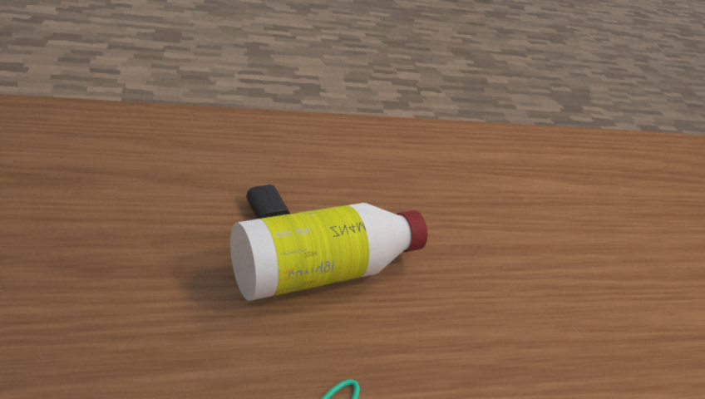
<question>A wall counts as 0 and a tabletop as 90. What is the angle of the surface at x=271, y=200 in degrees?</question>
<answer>90</answer>
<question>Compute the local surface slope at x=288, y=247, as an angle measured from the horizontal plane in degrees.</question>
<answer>35</answer>
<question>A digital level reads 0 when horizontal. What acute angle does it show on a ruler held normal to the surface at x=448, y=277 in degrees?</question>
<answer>90</answer>
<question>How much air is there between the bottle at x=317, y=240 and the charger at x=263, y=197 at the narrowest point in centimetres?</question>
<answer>1.4</answer>
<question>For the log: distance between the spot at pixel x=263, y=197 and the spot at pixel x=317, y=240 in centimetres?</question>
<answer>9.3</answer>
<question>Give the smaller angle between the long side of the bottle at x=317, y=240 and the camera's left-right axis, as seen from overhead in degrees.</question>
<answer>26</answer>
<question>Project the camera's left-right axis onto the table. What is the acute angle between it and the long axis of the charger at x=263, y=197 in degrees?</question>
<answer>64</answer>
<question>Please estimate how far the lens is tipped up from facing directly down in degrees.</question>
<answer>52</answer>
